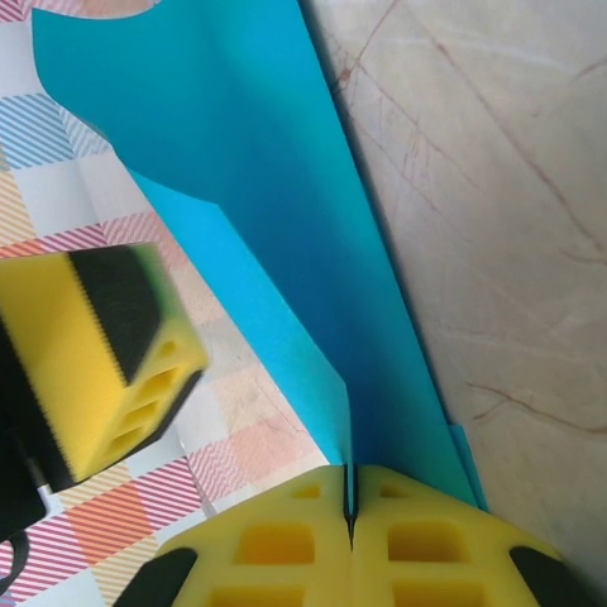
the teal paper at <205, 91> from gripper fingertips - 0.08 metres
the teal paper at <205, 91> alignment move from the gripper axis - left by 0.03 metres, then up by 0.07 metres
